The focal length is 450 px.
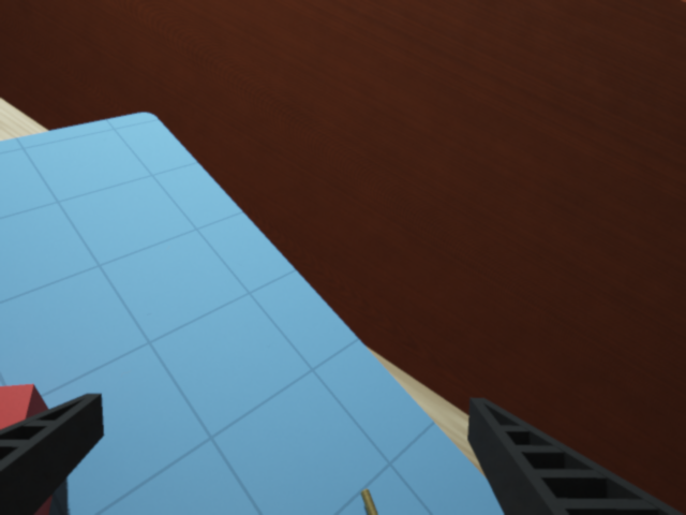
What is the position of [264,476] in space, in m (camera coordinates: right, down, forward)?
(-0.034, 0.094, 0.195)

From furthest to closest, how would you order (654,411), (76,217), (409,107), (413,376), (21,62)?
(21,62) → (413,376) → (654,411) → (409,107) → (76,217)

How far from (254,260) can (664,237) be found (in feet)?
1.432

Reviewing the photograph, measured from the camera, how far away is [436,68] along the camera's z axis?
50.2 centimetres

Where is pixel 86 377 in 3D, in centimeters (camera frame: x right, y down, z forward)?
(-11.7, 5.5, 20.6)

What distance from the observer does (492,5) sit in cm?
44.0

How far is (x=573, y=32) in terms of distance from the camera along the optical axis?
417mm

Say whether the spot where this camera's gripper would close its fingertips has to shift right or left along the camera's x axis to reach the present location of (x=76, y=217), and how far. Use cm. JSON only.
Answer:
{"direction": "left", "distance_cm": 14.1}

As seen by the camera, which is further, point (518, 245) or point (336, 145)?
point (336, 145)

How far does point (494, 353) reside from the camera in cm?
69.3

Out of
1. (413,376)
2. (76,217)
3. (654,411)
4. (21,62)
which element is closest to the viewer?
(76,217)

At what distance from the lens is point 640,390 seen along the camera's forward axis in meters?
0.589

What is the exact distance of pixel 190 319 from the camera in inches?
9.36

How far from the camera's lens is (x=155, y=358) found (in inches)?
8.63

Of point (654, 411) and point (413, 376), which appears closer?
point (654, 411)

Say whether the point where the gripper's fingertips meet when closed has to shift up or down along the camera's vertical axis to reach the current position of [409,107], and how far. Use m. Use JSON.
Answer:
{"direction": "up", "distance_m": 0.227}

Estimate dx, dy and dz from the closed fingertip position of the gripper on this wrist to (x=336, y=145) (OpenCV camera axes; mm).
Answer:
(7, -204, 504)

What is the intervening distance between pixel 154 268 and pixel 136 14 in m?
0.632

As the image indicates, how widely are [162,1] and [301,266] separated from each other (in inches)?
18.40

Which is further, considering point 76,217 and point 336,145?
point 336,145

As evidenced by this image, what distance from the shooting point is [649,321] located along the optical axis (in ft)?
1.742

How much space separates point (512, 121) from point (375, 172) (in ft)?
0.644

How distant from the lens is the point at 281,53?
23.66 inches

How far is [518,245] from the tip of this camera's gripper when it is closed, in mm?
500

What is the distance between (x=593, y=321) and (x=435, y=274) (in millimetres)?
211

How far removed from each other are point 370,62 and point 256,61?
18.2 centimetres

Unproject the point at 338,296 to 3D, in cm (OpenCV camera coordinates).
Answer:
(-0.9, 7.1, 82.6)
